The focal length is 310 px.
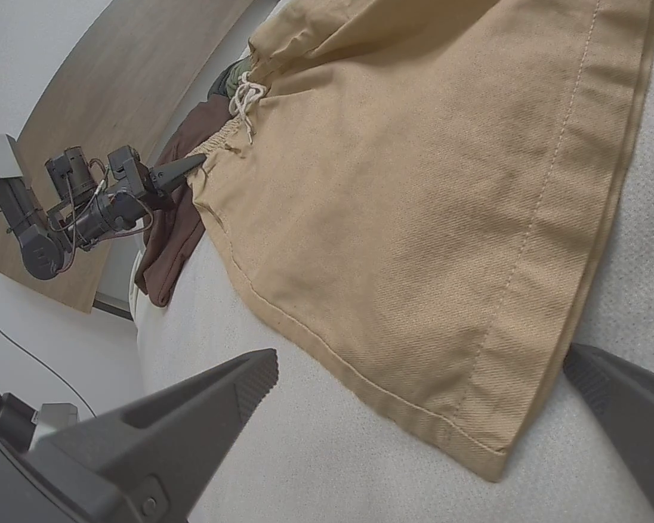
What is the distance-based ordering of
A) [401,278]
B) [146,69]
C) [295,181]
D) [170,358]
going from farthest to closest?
[146,69] → [170,358] → [295,181] → [401,278]

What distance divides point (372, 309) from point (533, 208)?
0.224 feet

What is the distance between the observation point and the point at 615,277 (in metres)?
0.056

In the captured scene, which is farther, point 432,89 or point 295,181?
point 295,181

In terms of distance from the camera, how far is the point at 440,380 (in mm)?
91

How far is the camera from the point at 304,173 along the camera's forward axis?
0.207m

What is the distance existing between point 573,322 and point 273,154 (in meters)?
0.263

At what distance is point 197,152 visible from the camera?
41.9 cm

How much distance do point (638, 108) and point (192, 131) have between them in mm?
594

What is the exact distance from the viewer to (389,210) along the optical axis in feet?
0.377

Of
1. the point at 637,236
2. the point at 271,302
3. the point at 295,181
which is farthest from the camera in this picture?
the point at 295,181

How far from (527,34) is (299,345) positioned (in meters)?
0.165

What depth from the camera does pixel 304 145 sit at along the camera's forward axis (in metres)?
0.221

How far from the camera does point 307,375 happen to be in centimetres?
14.5

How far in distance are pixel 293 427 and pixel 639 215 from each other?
159 mm

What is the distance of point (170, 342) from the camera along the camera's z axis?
1.200 feet

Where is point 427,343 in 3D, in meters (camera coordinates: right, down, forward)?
(0.032, 0.028, 0.098)

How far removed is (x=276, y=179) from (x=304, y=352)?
142 mm

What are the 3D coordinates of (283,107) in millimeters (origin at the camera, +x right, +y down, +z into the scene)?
(-51, -153, 299)

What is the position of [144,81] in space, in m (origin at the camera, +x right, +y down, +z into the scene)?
(-0.597, -0.506, 0.827)

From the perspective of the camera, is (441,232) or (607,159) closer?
(607,159)

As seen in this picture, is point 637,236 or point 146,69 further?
point 146,69

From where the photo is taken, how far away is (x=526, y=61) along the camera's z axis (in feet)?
0.242
